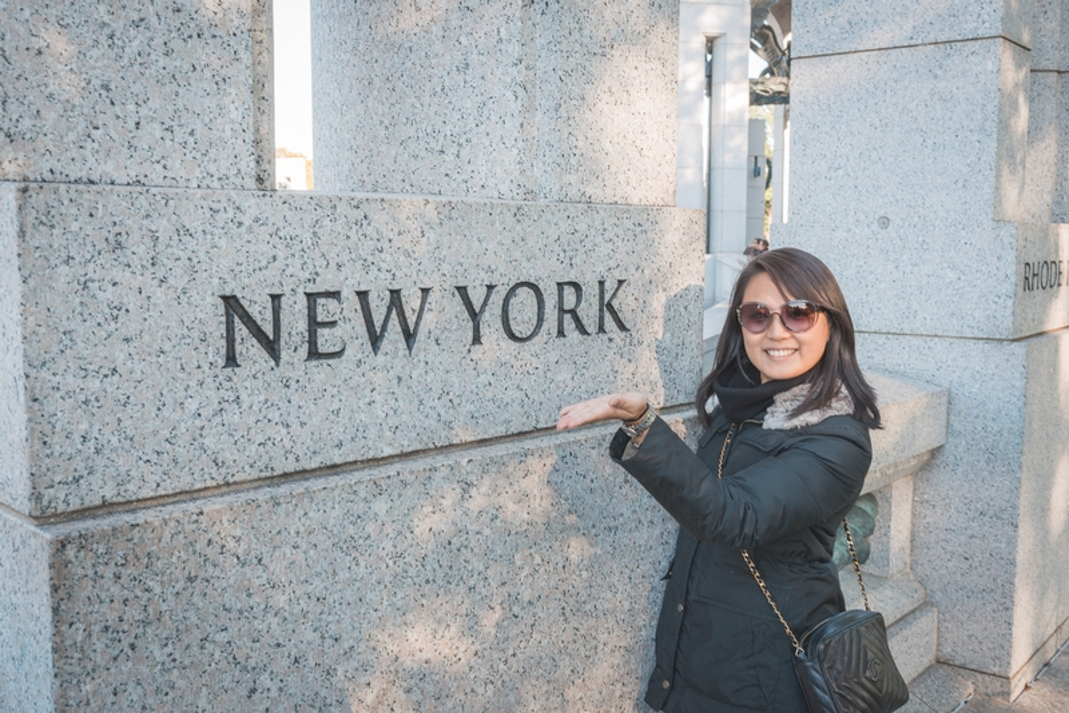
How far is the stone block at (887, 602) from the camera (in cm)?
454.7
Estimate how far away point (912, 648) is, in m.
4.60
